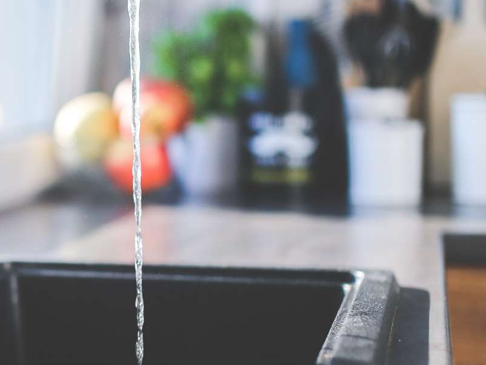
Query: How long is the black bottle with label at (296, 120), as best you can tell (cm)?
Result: 20 centimetres
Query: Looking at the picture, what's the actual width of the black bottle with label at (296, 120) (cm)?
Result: 13 centimetres
